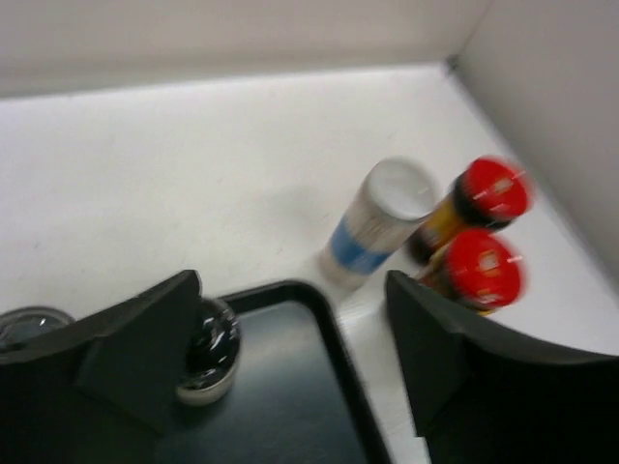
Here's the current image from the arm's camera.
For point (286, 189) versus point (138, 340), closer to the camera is point (138, 340).
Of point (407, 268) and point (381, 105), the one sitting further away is point (381, 105).
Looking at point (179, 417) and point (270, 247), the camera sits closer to point (179, 417).
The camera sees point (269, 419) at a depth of 32.8 centimetres.
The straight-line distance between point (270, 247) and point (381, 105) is 30.0 centimetres.
